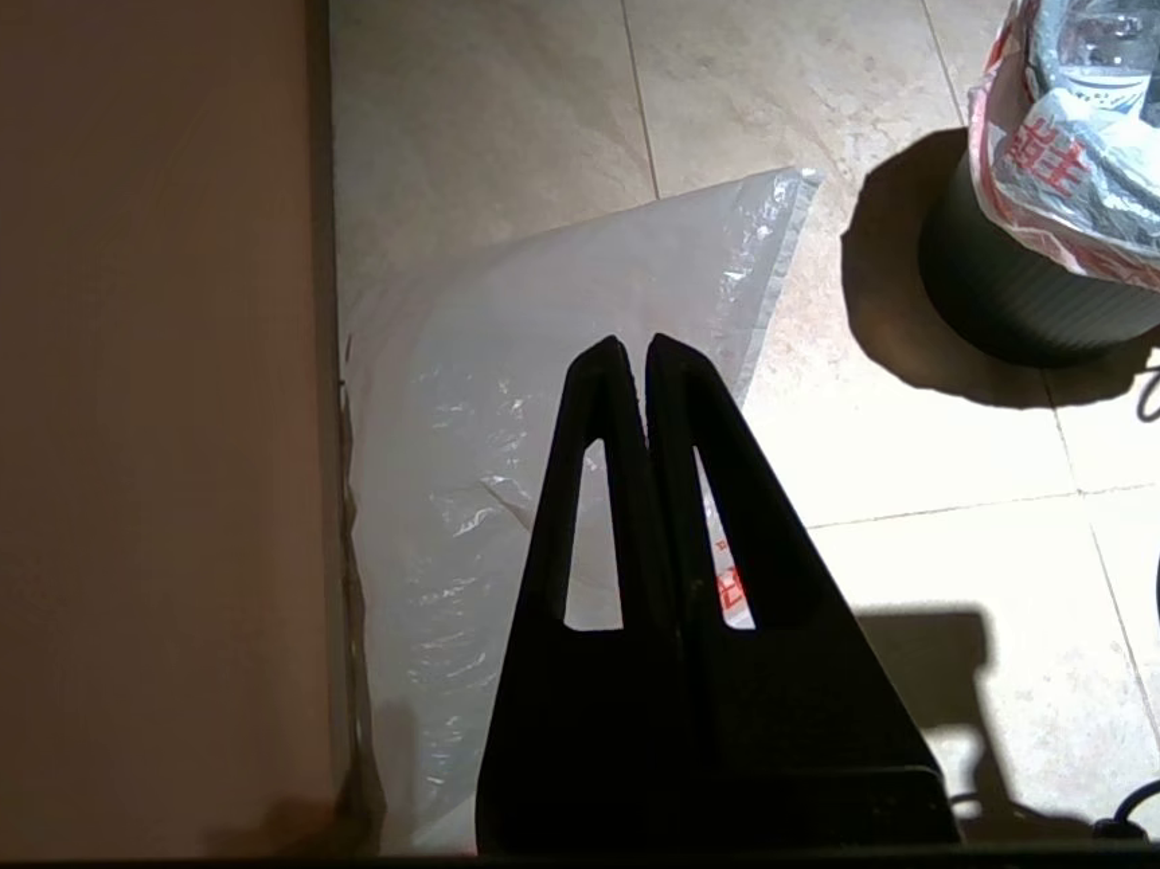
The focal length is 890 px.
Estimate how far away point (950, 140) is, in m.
0.87
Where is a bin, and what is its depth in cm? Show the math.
Pixel: (1012, 301)
Edges: (923, 222), (1121, 344)
Size in pixels = sqrt((1121 - 923)^2 + (344 - 222)^2) = 233 px
Actual size: about 18.5 cm
Distance = focal length * actual size / size in pixels = 890 * 18.5 / 233 = 70.7 cm
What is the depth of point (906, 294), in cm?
79.6
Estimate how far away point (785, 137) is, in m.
0.87
